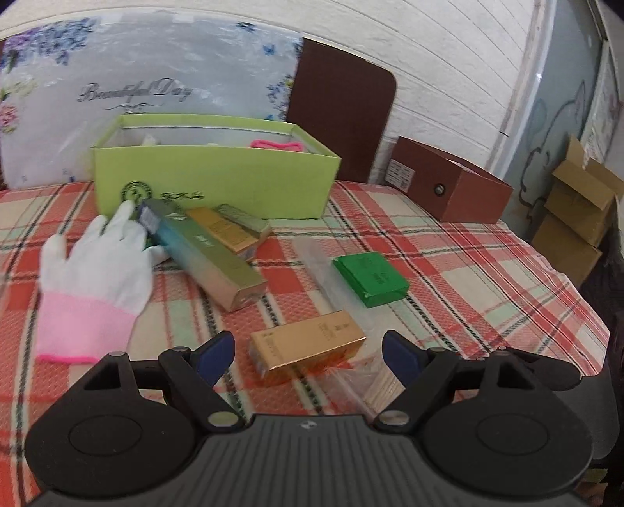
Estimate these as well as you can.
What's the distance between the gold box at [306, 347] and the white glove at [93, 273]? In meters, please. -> 0.171 meters
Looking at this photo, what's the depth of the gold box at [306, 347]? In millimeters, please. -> 185 millimeters
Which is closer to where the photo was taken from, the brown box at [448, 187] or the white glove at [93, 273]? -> the white glove
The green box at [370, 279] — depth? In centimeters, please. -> 27.5 centimeters
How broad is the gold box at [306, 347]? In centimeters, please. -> 3.4 centimeters
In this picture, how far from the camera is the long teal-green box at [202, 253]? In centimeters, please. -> 21.8 centimeters
